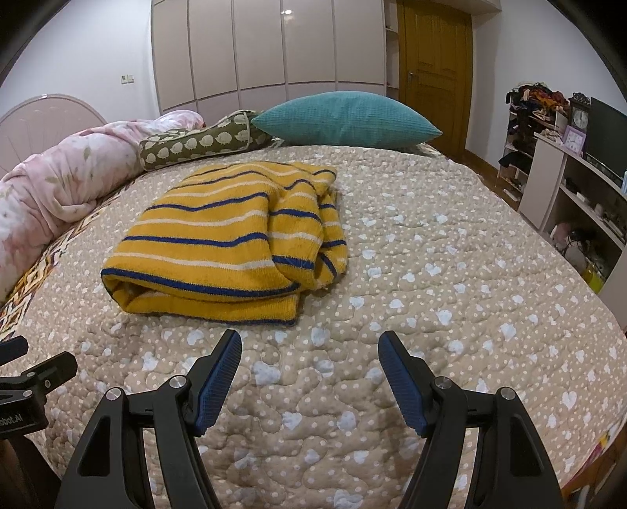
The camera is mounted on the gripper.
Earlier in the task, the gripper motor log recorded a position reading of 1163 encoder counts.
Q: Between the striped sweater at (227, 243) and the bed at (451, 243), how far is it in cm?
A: about 22.4 centimeters
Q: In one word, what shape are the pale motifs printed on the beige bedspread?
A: Hearts
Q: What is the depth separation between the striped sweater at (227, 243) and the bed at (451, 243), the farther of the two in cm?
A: about 5.2 centimeters
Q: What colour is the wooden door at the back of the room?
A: The door is brown.
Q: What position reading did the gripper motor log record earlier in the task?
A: The log recorded a position reading of 1163 encoder counts.
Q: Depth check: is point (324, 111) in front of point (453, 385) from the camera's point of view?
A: no
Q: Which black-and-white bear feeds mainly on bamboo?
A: The giant panda
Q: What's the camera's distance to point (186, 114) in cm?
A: about 93.7 centimeters
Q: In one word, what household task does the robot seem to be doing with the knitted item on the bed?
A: Folding
